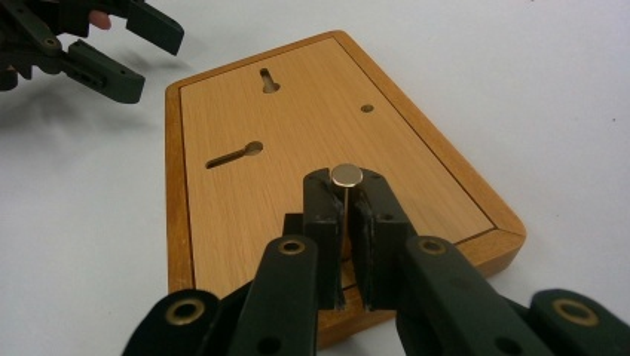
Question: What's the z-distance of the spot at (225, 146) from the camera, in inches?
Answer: 6.0

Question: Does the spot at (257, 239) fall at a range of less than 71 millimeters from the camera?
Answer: No.

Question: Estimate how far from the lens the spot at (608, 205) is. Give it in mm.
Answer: 128

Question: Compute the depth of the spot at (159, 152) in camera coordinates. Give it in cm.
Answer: 19.8

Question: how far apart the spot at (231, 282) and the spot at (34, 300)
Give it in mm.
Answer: 118

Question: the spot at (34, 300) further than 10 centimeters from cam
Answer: Yes.

